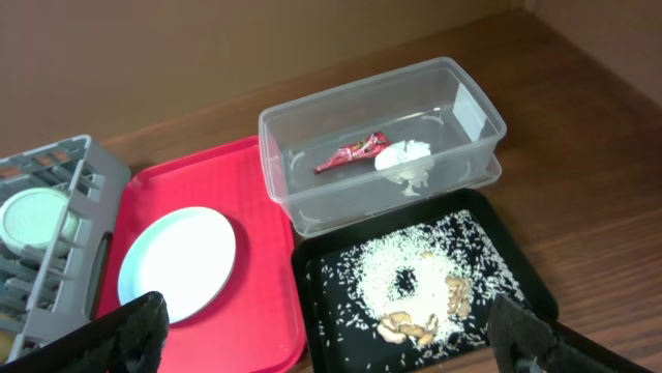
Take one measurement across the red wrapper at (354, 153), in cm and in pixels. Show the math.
Physical span ≈ 13.2 cm
Opposite edges: (313, 172), (387, 139)
Span in pixels = √((387 - 313)² + (172 - 139)²) = 81 px
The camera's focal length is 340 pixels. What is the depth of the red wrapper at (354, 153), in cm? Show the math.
Distance = focal length × physical span / span in pixels = 340 × 13.2 / 81 = 55.4 cm
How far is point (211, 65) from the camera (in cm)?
67.1
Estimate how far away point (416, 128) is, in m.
0.572
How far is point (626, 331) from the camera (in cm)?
35.5
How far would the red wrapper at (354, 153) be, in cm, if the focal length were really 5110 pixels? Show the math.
Distance = focal length × physical span / span in pixels = 5110 × 13.2 / 81 = 832.7 cm
